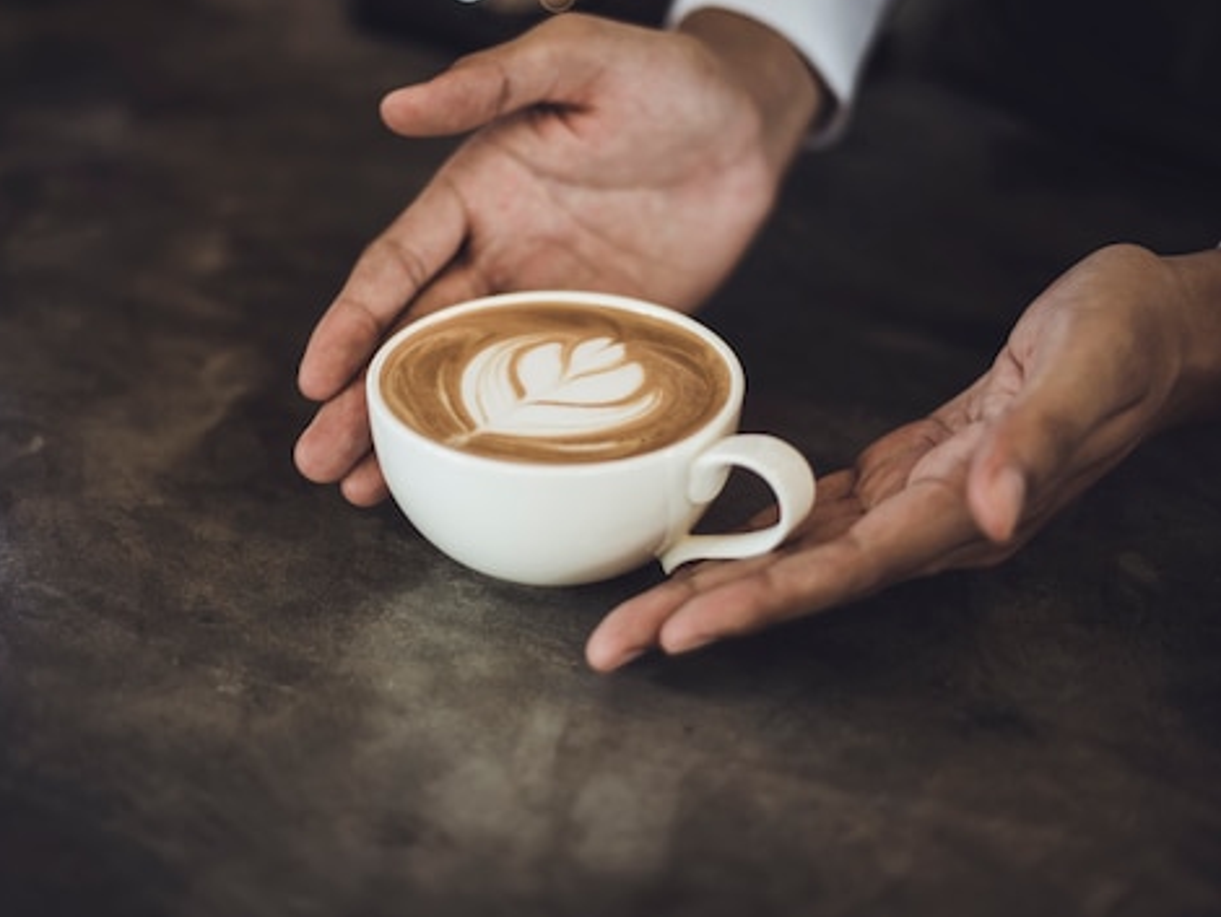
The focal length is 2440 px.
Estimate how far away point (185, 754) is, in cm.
61.9
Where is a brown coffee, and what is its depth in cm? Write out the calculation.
Location: (554, 383)
Edges: (380, 383), (728, 383)
Apparent size = 728 - 380 = 348 px
True size ≈ 9.7 cm
Depth = focal length * true size / apparent size = 2440 * 9.7 / 348 = 68.0 cm
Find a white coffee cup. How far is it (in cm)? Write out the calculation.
Location: (570, 437)
Edges: (367, 401), (809, 474)
Apparent size = sqrt((809 - 367)^2 + (474 - 401)^2) = 448 px
True size ≈ 12.0 cm
Depth = focal length * true size / apparent size = 2440 * 12.0 / 448 = 65.4 cm
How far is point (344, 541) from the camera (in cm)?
70.0
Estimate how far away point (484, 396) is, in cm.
67.2
